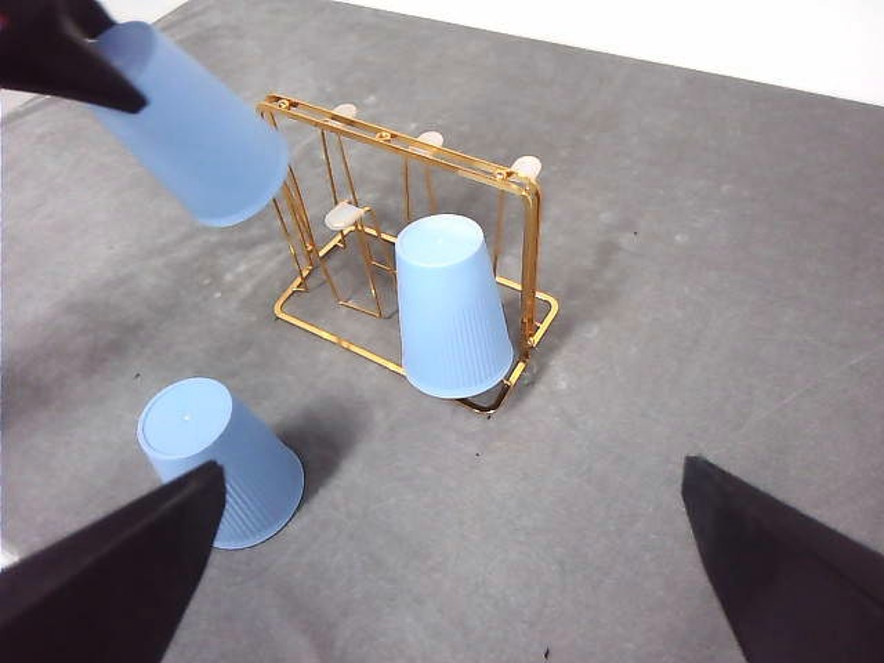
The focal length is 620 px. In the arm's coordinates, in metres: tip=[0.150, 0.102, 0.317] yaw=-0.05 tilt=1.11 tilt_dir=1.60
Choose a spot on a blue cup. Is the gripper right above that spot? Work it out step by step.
Blue cup: pixel (207, 144)
Going straight down, the gripper lands: below the image
Error right in the image ≈ -0.118 m
Error up in the image ≈ 0.190 m
Image right, in the arm's axes = (cos(yaw), sin(yaw)) = (cos(-0.05), sin(-0.05)) = (0.999, -0.050)
Image up, in the arm's axes = (-sin(yaw), cos(yaw)) = (0.050, 0.999)
Move = error right × image right + error up × image up = -0.118 × (0.999, -0.050) + 0.190 × (0.050, 0.999) = (-0.108, 0.196) m
New position = tip + move = (0.150, 0.102) + (-0.108, 0.196) = (0.042, 0.298) m
Distance to move = √((-0.108)² + 0.196²) = 0.224 m
Lined up (within 0.02 m)? 0.224 ≥ 0.02, so no
